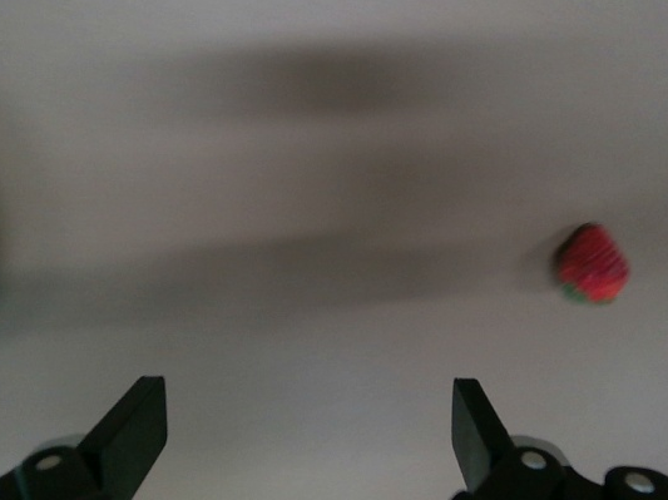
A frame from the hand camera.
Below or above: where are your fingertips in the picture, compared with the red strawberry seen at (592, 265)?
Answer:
below
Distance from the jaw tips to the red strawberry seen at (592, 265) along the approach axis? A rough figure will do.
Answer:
8 cm
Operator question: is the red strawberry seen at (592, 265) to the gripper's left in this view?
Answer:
no
